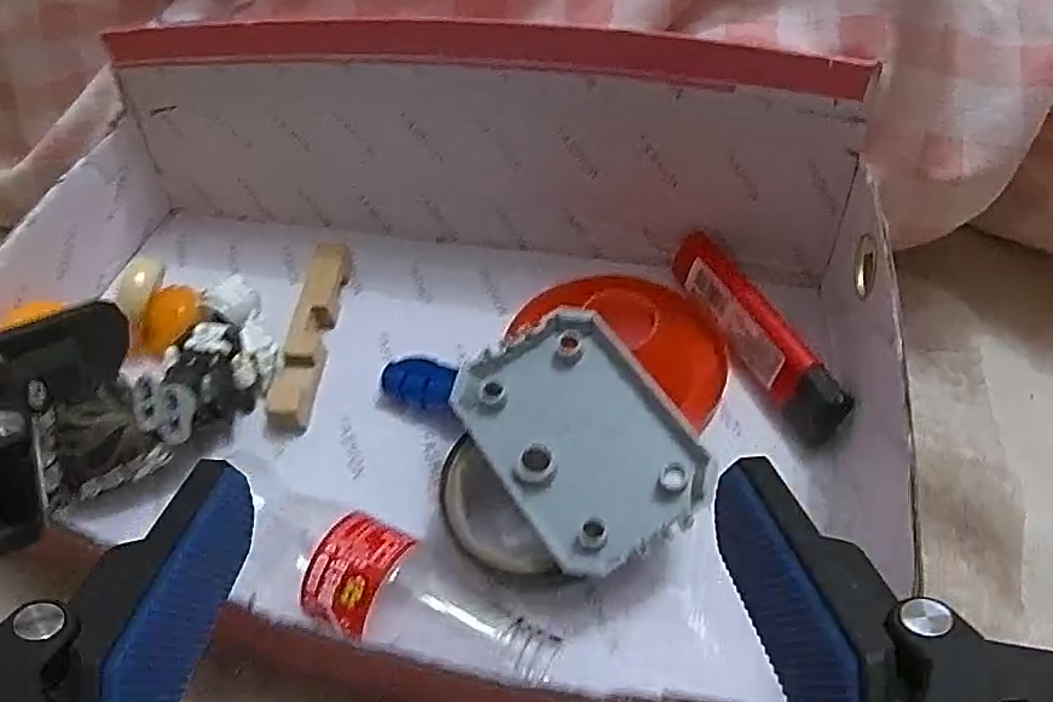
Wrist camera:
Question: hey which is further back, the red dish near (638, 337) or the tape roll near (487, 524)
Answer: the red dish

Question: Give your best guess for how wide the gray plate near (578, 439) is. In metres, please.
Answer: 0.047 m

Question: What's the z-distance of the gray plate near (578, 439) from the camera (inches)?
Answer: 7.2 in

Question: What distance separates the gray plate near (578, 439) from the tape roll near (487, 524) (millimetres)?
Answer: 31 mm

